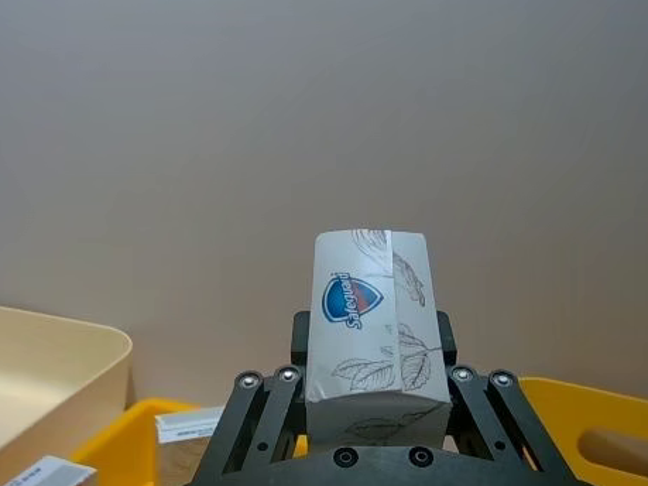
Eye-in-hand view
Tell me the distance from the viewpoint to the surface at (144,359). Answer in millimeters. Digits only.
545
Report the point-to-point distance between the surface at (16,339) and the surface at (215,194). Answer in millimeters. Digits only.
272
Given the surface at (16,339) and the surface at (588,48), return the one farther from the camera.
surface at (16,339)
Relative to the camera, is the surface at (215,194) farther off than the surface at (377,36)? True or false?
true
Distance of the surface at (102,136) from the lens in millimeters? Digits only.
505
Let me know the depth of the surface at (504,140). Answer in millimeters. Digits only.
407
